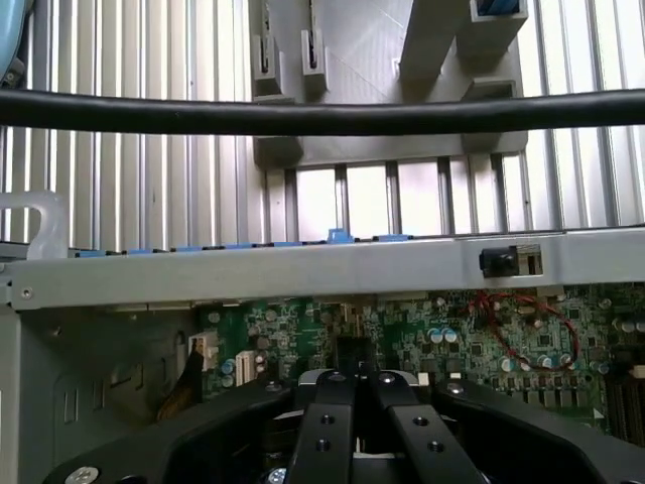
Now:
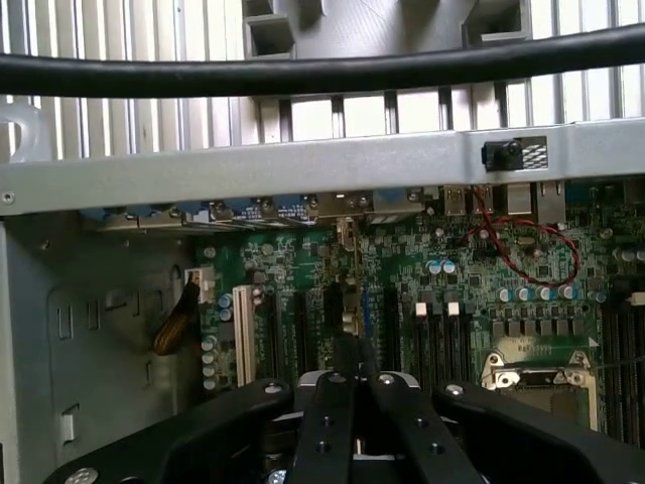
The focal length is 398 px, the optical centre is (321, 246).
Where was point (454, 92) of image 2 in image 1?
[452, 163]
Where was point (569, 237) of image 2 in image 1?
[569, 308]
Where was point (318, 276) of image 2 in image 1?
[321, 343]
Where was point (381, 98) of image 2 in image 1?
[382, 168]
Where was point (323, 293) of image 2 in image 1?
[325, 360]
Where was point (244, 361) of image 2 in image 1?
hidden
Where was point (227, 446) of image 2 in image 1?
on the gripper
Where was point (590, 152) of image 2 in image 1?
[582, 260]
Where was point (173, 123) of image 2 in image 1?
[182, 193]
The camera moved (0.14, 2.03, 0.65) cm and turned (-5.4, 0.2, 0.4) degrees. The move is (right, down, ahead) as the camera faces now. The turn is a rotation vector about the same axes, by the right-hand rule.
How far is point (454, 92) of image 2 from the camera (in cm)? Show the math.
Same point in image 1: (452, 163)
Lens distortion: small
Without the rotation = (452, 163) rotated by (5.4, -0.2, -0.4) degrees = (453, 122)
Disparity in y = 122 - 92 = 30 px
Pixels from centre = 122 - 246 = -124 px
Depth = (focal length × move down - pixels from centre × move ahead) / disparity = (398 × 2.03 - (-124) × 0.65) / 30 = (807.94 - (-80.6)) / 30 = 888.54 / 30 = 29.6 cm
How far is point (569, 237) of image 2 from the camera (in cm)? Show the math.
Same point in image 1: (569, 308)
Lens distortion: small
Without the rotation = (569, 308) rotated by (5.4, -0.2, -0.4) degrees = (565, 268)
Disparity in y = 268 - 237 = 31 px
Pixels from centre = 268 - 246 = 22 px
Depth = (focal length × move down - pixels from centre × move ahead) / disparity = (398 × 2.03 - 22 × 0.65) / 31 = (807.94 - 14.3) / 31 = 793.64 / 31 = 25.6 cm
